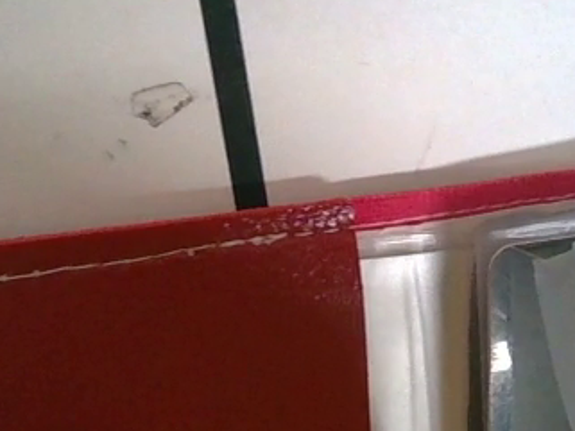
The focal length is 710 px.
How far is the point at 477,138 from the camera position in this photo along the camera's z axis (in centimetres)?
9.2

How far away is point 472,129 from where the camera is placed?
0.09 m

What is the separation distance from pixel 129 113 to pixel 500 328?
0.05 m

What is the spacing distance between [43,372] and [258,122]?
0.118 ft

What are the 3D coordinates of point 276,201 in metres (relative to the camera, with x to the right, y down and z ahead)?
(-0.001, -0.002, 0.086)

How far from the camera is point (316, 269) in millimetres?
83

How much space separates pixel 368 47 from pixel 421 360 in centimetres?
4.2

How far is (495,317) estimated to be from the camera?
9.1 centimetres

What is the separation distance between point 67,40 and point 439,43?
4.3 cm

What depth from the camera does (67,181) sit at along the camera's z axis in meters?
0.08

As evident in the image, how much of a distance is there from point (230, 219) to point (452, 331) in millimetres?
36

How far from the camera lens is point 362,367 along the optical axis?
0.09 m

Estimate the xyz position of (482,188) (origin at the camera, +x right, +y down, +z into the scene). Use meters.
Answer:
(0.026, -0.004, 0.091)

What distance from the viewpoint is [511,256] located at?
0.09 metres

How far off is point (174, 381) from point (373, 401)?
0.03m

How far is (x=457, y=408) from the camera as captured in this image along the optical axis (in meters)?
0.10

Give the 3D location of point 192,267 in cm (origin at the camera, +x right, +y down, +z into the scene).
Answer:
(-1.0, 0.6, 7.9)

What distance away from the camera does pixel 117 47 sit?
7.9cm
